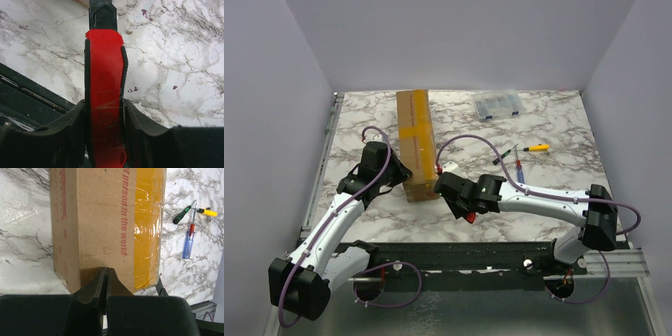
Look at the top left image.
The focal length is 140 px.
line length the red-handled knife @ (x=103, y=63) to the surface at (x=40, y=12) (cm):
19.0
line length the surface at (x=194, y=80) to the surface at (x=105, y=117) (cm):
23.5
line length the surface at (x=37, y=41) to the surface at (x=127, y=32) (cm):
15.2
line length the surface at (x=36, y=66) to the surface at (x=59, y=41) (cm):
6.1
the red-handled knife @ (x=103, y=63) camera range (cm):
9.7
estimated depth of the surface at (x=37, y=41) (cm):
23.0
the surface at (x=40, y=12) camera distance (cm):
21.6
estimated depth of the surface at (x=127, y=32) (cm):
23.4
